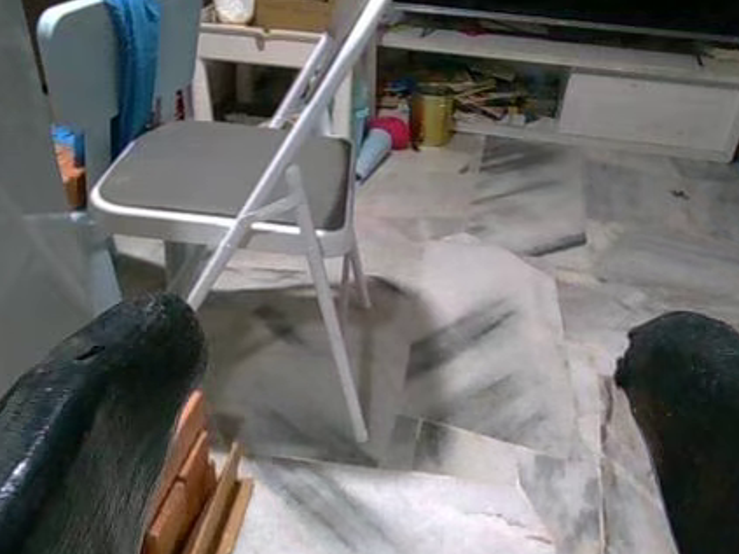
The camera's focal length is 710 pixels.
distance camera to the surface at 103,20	108 cm
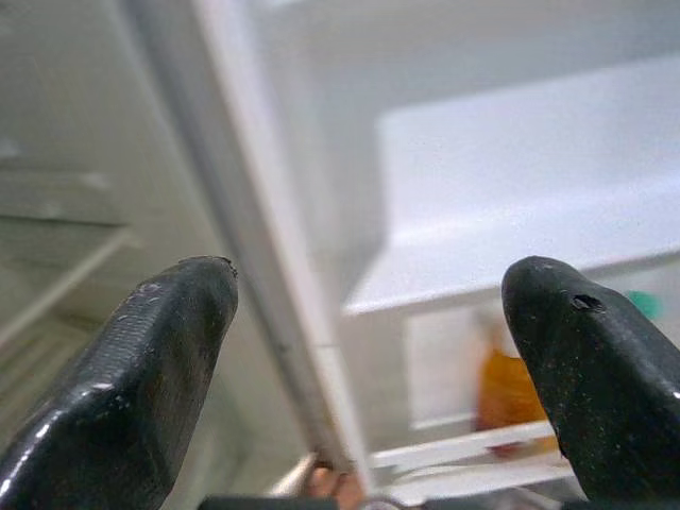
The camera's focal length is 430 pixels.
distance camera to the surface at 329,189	31 cm
